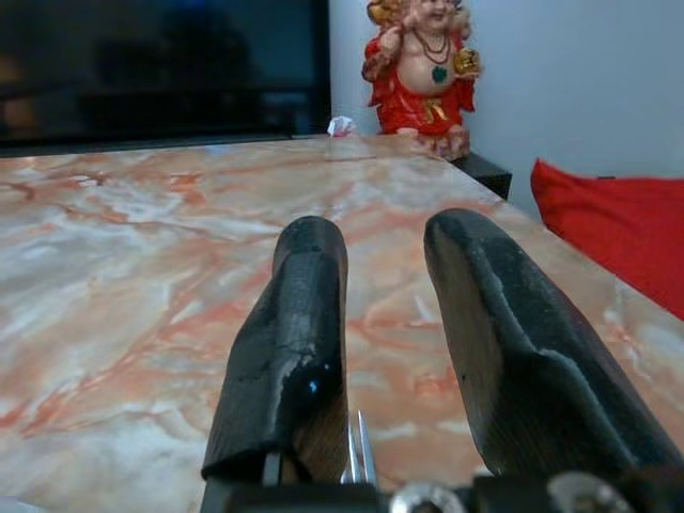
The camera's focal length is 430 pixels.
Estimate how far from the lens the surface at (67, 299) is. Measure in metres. Its depth is about 0.336 metres.
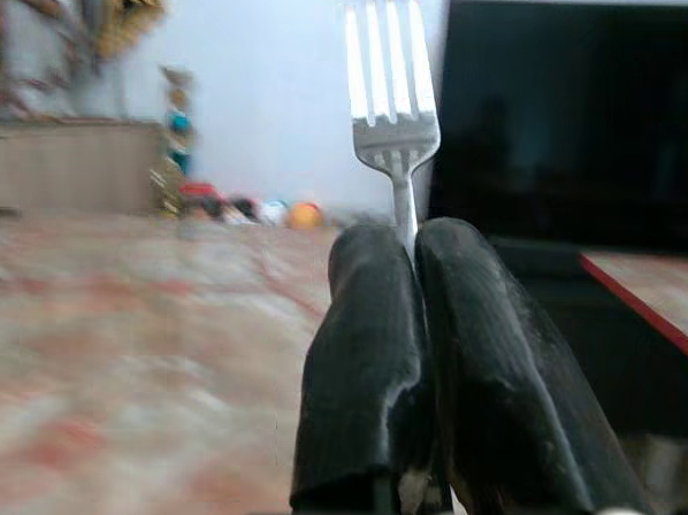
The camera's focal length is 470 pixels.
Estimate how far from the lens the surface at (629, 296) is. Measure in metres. Its depth is about 0.627 metres.
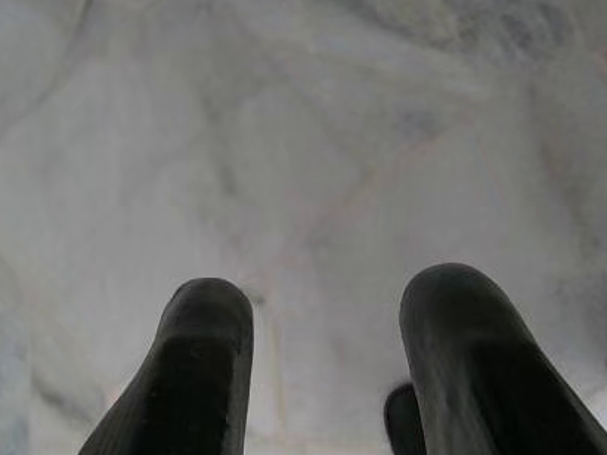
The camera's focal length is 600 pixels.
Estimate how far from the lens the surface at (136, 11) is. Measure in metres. Its depth is about 0.685 metres.
